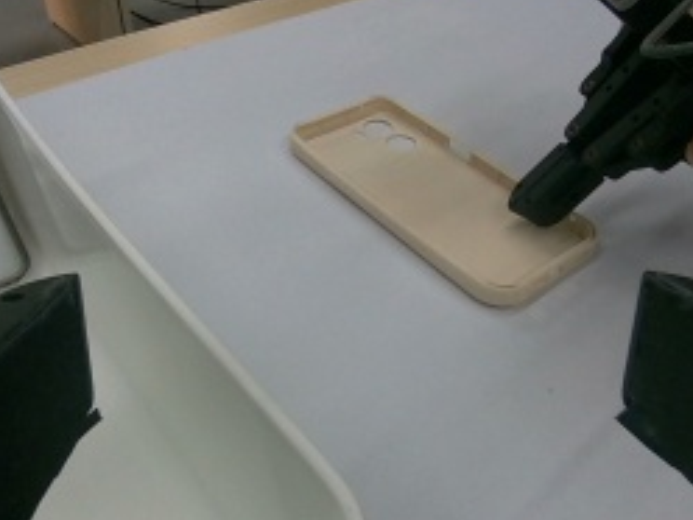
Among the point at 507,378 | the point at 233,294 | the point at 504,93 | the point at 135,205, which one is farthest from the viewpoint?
the point at 504,93

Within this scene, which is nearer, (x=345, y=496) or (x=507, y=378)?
(x=345, y=496)

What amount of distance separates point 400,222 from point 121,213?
0.14 metres

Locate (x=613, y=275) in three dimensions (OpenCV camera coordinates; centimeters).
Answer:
(12.7, 0.7, 29.8)

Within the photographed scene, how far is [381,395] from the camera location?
237 millimetres

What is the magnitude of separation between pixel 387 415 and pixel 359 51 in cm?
31.9

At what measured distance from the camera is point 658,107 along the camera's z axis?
25.3 cm

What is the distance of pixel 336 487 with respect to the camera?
0.364ft

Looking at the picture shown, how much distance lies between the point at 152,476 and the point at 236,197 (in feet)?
0.53

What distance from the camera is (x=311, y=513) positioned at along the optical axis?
0.409ft

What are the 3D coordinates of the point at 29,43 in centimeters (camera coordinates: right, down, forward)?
(-103.8, -70.9, 189.5)

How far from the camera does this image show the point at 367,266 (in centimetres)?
28.9

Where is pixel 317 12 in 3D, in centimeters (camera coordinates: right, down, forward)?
(-2.6, -21.2, 51.5)

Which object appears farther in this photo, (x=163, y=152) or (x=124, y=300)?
(x=163, y=152)

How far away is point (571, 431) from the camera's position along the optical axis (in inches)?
9.14

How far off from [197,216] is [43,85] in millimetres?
228

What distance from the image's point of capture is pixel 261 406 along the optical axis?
0.12m

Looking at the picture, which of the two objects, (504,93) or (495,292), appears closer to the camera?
(495,292)

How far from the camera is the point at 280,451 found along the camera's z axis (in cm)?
12.5

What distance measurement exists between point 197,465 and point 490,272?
0.542 ft

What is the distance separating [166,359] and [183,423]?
2.7 centimetres

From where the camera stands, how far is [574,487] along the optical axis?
21.6 cm

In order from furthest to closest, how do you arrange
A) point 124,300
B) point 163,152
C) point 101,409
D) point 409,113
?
point 409,113, point 163,152, point 101,409, point 124,300
